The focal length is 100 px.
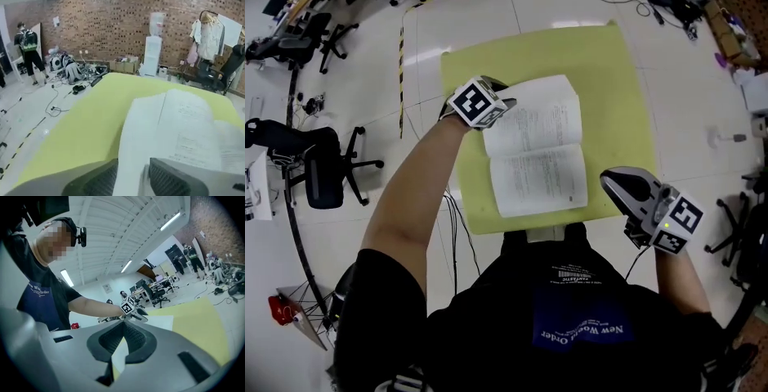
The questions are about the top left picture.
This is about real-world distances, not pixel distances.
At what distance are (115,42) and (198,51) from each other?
1.973 m

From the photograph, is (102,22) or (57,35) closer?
(102,22)

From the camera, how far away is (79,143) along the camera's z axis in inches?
8.58

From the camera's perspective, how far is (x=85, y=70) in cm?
242.7

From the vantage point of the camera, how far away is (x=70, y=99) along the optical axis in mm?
1643

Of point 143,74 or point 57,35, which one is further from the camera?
point 57,35

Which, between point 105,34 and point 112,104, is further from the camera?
point 105,34

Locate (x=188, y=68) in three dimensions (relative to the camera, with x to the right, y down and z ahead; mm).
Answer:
(1597, -775, 2059)

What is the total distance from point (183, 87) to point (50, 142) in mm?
506

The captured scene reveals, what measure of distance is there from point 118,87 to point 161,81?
0.186 meters

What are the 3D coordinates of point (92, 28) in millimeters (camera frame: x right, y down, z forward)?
(-848, -1926, 2461)

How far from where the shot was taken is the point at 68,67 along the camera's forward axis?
195.8cm

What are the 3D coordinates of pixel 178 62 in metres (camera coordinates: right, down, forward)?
(1.336, -0.902, 2.115)

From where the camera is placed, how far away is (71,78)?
2.048m

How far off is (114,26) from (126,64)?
109.6cm

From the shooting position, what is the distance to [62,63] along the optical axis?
309.2 centimetres

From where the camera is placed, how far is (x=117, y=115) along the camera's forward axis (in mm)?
281

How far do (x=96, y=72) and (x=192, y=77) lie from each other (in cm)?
220.1

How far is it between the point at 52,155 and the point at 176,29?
8.574 ft

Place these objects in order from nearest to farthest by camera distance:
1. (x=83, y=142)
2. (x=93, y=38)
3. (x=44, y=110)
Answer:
(x=83, y=142)
(x=44, y=110)
(x=93, y=38)

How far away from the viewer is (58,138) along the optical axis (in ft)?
0.756

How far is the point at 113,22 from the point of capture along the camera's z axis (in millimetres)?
2185

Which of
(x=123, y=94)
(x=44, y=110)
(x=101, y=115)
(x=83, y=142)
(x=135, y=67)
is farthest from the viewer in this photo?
(x=135, y=67)
